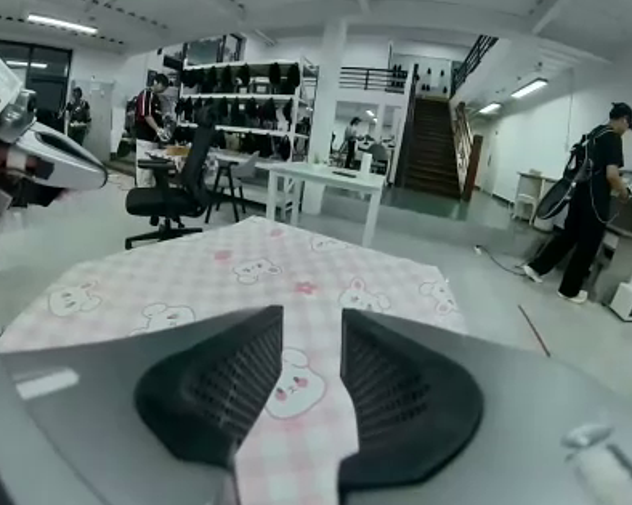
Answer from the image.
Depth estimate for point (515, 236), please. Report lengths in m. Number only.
2.549
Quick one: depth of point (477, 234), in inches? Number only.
107.4
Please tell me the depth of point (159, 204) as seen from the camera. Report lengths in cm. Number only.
140.9
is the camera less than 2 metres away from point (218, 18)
No.
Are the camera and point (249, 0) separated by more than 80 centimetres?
Yes.
